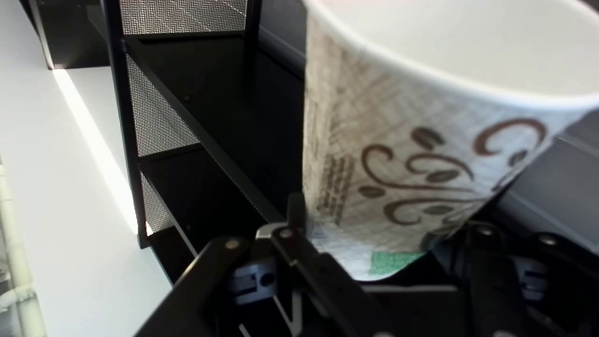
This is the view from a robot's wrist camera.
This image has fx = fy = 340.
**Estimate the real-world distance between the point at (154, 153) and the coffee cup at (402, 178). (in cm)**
About 86.3 cm

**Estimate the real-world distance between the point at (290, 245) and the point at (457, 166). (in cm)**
About 5.8 cm

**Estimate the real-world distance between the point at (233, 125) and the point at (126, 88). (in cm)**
About 32.0 cm

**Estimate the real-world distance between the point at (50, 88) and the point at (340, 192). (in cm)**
About 185.1 cm

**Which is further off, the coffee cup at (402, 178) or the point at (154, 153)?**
The point at (154, 153)

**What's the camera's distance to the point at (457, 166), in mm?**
About 82 mm

